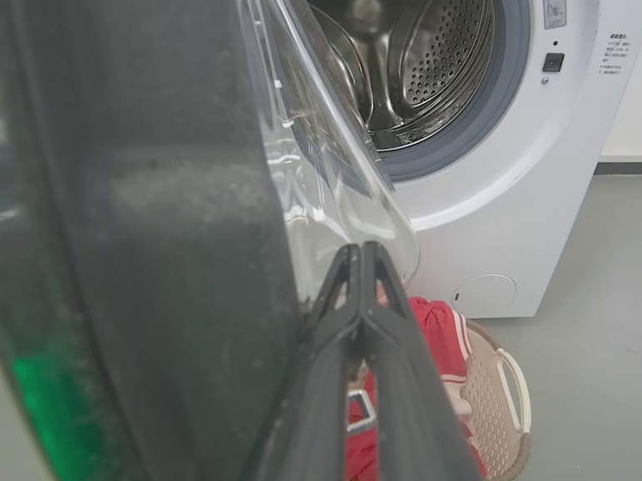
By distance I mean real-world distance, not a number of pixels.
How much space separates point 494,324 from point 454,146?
1.301 feet

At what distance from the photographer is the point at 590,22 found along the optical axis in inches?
16.85

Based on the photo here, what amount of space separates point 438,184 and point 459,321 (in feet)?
0.666

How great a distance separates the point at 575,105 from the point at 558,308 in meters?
0.465

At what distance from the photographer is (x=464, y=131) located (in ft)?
1.746

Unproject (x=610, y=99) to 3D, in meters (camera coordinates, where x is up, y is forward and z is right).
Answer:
(0.181, 0.469, 0.368)

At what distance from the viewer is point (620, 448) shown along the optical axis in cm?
56.2

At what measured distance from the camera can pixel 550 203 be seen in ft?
1.879

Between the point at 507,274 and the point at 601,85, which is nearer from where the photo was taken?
the point at 601,85

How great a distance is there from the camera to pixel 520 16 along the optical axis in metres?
0.436

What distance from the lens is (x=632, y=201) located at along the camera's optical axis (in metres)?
1.062

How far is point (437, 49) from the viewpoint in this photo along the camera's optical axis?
2.633ft

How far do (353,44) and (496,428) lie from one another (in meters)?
0.738

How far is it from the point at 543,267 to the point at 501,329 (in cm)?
16.3

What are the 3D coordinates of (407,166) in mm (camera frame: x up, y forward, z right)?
(106, 568, 121)

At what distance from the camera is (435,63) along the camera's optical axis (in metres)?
0.817

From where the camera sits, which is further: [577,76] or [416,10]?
[416,10]

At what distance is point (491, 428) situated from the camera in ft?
1.720

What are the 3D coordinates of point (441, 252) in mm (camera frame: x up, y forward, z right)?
(-19, 638, 192)

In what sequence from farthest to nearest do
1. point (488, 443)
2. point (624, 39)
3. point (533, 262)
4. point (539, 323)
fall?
point (539, 323) → point (533, 262) → point (488, 443) → point (624, 39)

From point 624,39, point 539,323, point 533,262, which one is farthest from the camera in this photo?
point 539,323

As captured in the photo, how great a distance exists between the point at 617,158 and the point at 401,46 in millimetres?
835

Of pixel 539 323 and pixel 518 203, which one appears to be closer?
pixel 518 203
